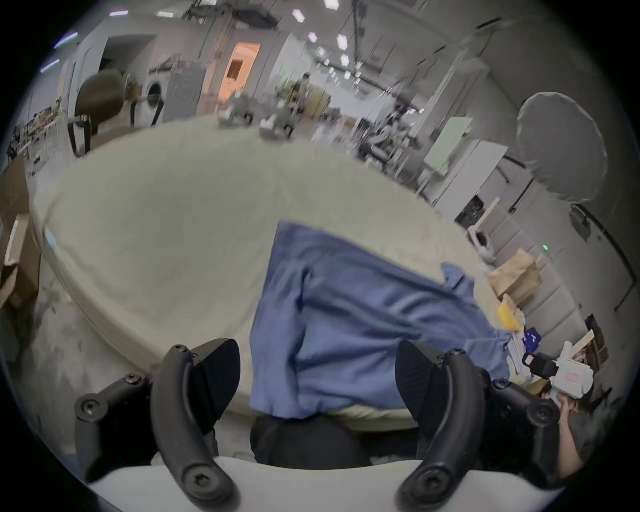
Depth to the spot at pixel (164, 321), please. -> 14.1 centimeters
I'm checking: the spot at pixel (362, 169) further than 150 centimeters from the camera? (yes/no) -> no
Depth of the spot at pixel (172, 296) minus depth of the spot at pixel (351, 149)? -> -391.5 centimeters
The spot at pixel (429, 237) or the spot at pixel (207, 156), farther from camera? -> the spot at pixel (429, 237)
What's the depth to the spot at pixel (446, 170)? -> 311.2 centimeters
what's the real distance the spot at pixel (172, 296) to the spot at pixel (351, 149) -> 481.2 centimeters
